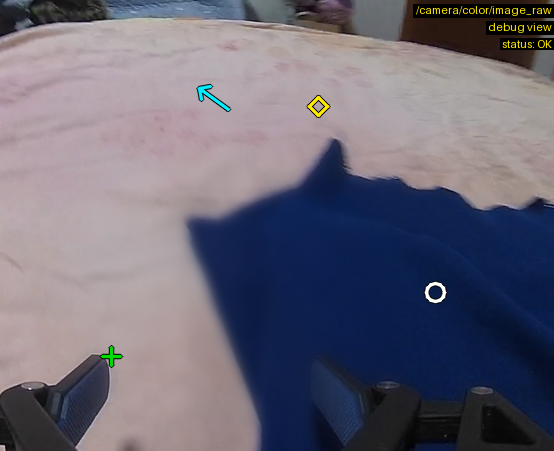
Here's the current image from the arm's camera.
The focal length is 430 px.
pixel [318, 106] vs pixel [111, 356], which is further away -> pixel [318, 106]
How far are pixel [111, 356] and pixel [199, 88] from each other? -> 31.9 cm
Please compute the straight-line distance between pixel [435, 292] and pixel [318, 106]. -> 26.8 cm
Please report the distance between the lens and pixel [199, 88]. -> 43.4 cm
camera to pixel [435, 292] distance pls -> 21.8 cm
